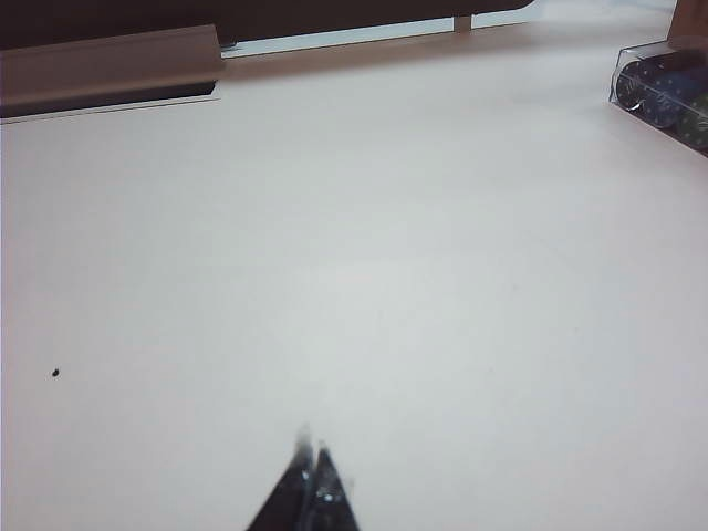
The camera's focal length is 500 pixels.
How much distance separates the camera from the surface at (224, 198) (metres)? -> 0.400
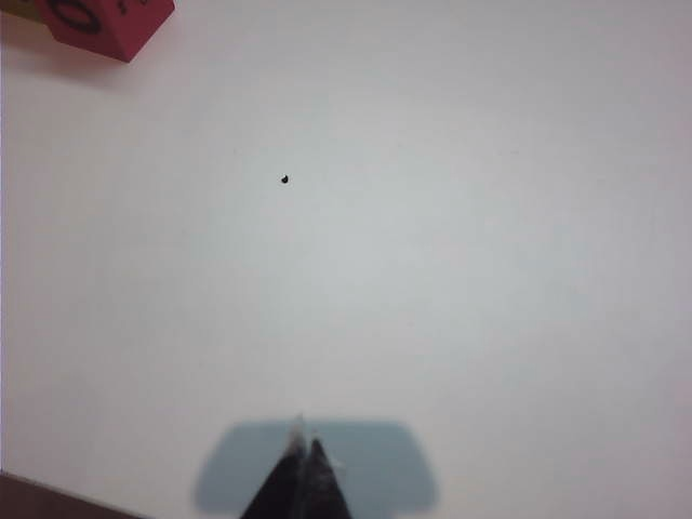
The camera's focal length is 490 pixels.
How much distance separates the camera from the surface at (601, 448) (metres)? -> 0.188
